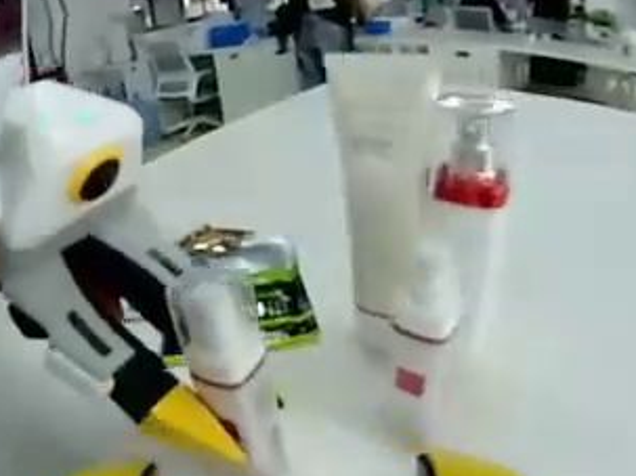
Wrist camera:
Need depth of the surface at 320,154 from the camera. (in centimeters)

64.0 cm

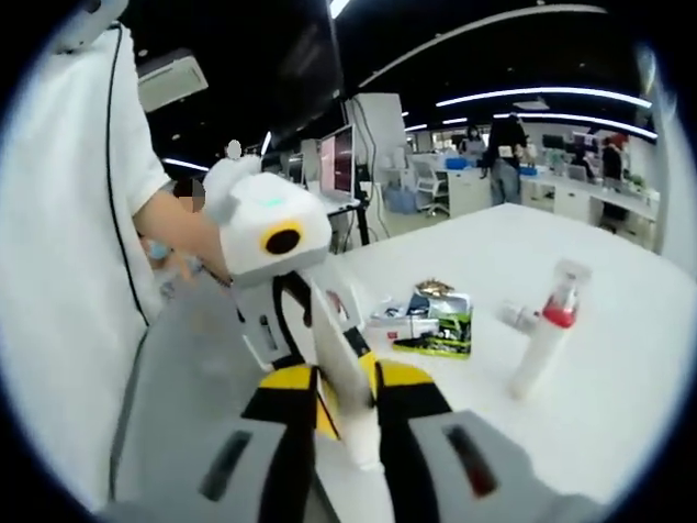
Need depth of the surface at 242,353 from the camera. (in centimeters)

34.6 cm

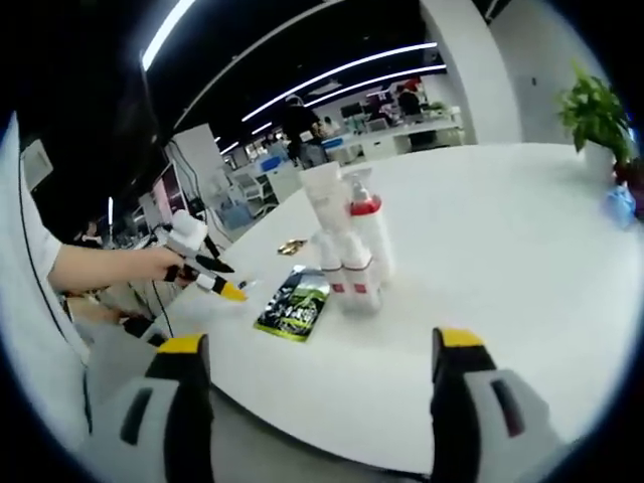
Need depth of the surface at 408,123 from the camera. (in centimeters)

274.8 cm

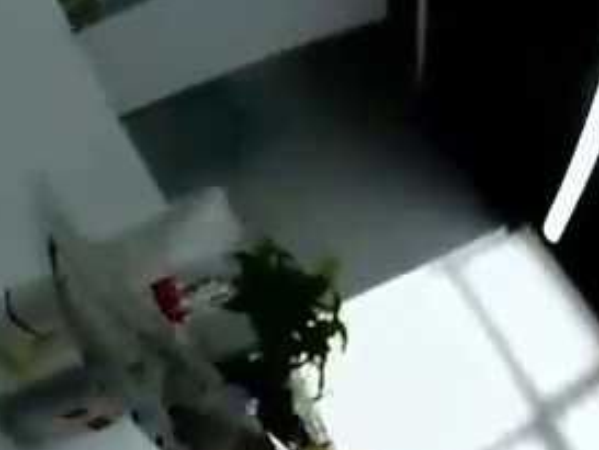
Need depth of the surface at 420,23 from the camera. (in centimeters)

288.3 cm

